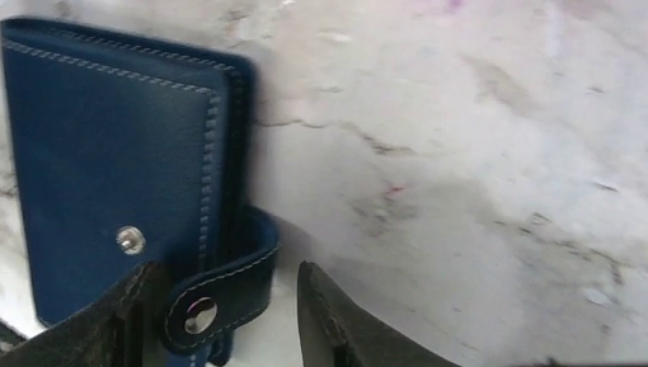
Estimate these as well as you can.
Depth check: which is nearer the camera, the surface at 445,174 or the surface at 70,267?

surface at 445,174

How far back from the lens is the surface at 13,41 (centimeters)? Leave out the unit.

13.8

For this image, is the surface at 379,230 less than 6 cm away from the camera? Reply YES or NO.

NO

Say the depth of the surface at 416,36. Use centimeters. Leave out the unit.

12.5

